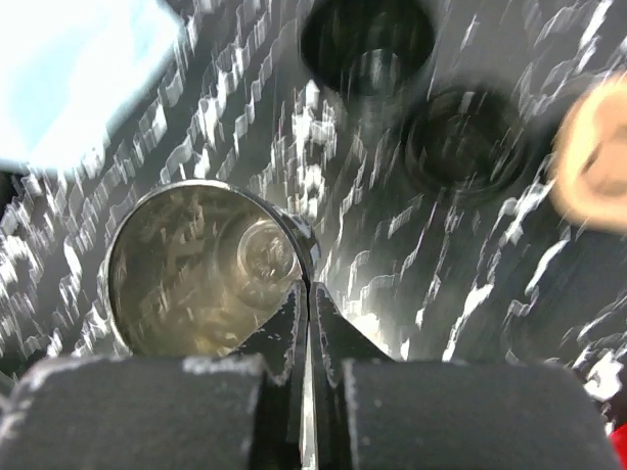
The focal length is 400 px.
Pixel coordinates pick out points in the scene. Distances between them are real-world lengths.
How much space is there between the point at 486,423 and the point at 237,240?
19.3 centimetres

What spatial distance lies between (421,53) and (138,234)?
202 millimetres

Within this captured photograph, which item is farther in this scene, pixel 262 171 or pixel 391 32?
pixel 262 171

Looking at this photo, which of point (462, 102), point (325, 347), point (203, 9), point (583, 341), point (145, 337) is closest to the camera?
point (325, 347)

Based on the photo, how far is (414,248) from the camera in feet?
1.23

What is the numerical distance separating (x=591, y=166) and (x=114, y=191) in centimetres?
46.3

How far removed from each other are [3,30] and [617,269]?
20.42 inches

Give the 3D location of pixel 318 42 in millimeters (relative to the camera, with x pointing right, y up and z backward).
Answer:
(3, 130, -269)

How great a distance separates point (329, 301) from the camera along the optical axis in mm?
119

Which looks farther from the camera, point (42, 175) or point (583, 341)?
point (42, 175)

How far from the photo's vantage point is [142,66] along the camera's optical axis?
1.382 feet

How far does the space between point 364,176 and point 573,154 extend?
0.557ft

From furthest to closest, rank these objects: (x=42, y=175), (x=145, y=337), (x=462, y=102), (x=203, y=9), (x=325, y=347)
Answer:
(x=42, y=175) > (x=203, y=9) > (x=462, y=102) > (x=145, y=337) > (x=325, y=347)

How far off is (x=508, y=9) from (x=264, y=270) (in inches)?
12.94

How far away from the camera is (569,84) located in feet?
1.14

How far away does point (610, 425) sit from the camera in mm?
31

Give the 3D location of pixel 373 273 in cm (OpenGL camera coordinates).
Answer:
(5.8, -3.7, -38.4)

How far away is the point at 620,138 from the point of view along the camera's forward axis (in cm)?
31.5

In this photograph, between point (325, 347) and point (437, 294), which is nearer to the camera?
point (325, 347)

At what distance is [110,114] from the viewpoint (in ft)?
1.43

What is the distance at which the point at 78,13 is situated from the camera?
32.0 cm

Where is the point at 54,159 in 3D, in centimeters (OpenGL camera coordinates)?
(-27.8, 8.1, -42.6)

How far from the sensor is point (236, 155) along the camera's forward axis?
0.41 metres
